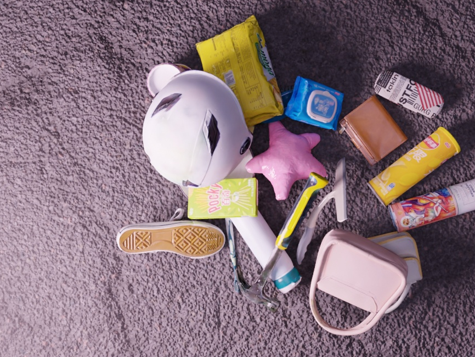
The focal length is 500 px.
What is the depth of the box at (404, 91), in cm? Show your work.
Opposite edges: (376, 78), (441, 109)
Physical span parallel to the image plane: about 16.4 cm
Span in the image = sqrt((441 - 376)^2 + (109 - 78)^2) = 72 px
Distance = focal length * physical span / span in the image = 500 * 16.4 / 72 = 113.9 cm
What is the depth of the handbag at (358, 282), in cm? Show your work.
Opposite edges: (350, 231), (350, 335)
Physical span parallel to the image plane: about 22.8 cm
Span in the image = 335 - 231 = 104 px
Distance = focal length * physical span / span in the image = 500 * 22.8 / 104 = 109.6 cm
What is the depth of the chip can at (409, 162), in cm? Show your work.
Opposite edges: (375, 195), (453, 136)
Physical span parallel to the image plane: about 22.1 cm
Span in the image = sqrt((453 - 375)^2 + (195 - 136)^2) = 98 px
Distance = focal length * physical span / span in the image = 500 * 22.1 / 98 = 112.8 cm
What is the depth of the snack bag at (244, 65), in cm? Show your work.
Opposite edges: (224, 31), (263, 121)
Physical span parallel to the image plane: about 21.8 cm
Span in the image = sqrt((263 - 224)^2 + (121 - 31)^2) = 98 px
Distance = focal length * physical span / span in the image = 500 * 21.8 / 98 = 111.2 cm
